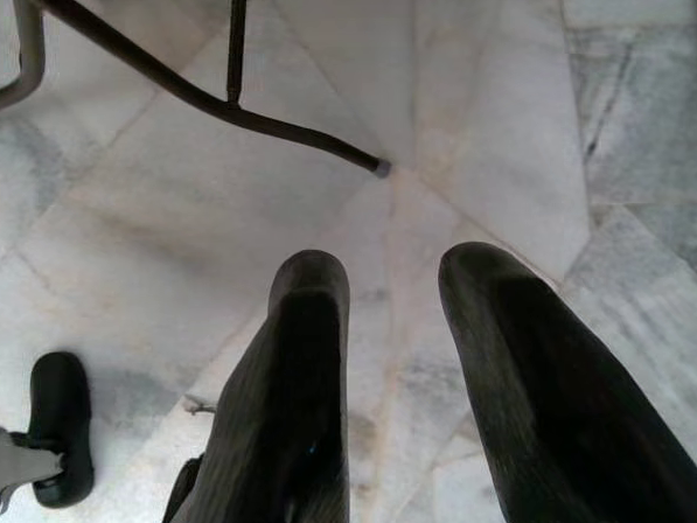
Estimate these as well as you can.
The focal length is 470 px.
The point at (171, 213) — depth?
About 0.66 meters.
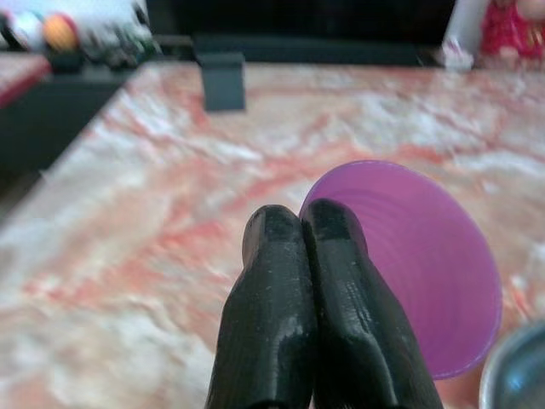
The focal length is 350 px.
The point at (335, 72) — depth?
About 0.71 meters.
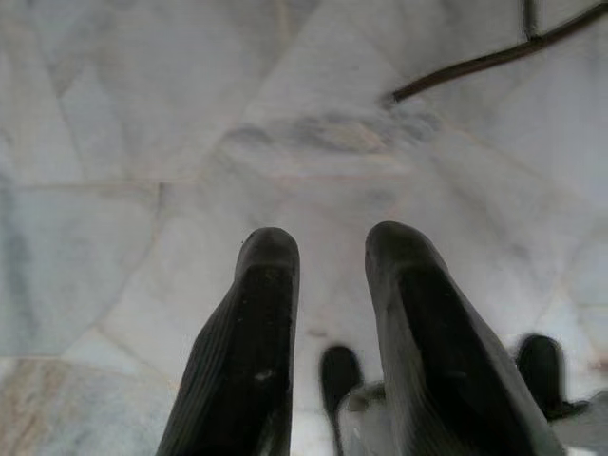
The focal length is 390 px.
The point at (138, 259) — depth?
About 0.67 meters.
